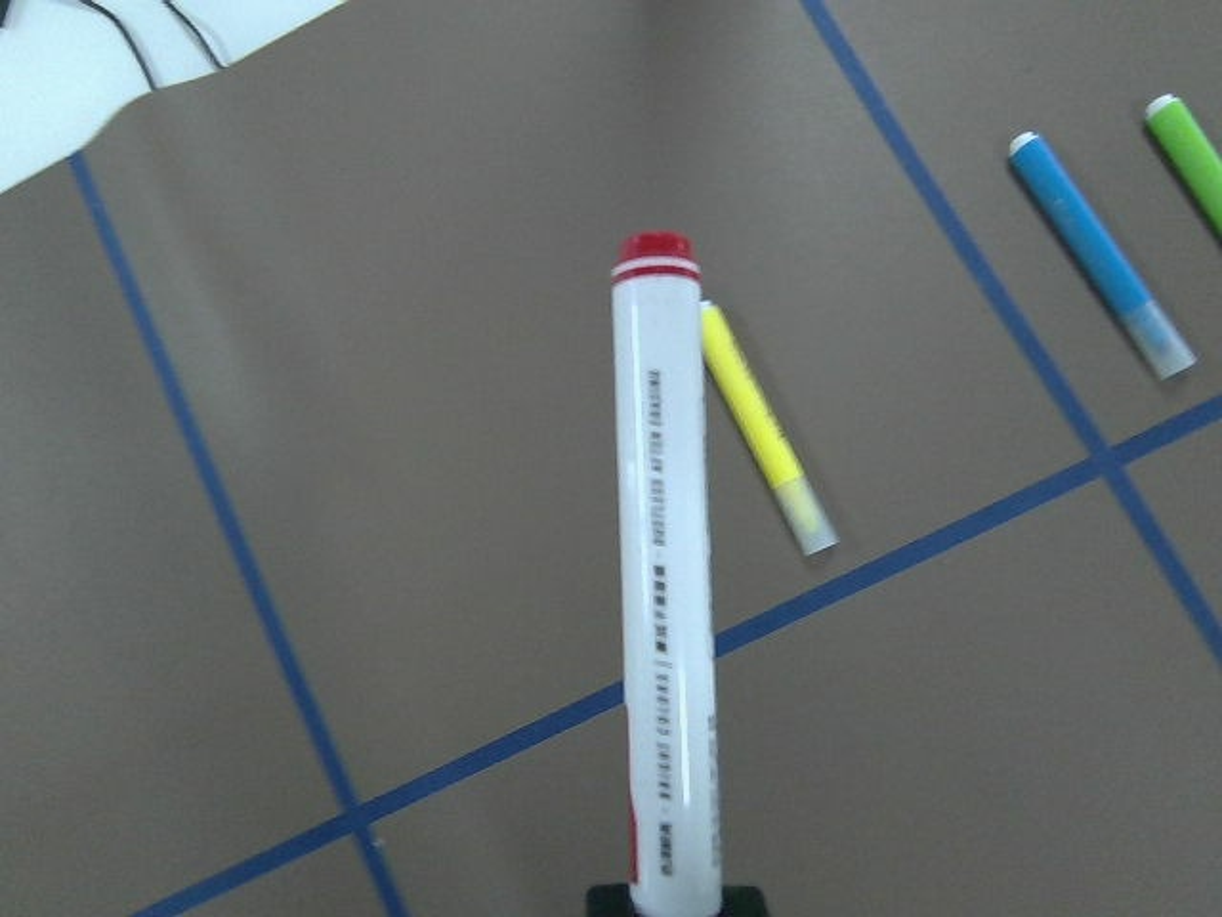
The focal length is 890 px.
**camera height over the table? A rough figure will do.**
430 millimetres

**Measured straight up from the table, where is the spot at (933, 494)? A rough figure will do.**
0 millimetres

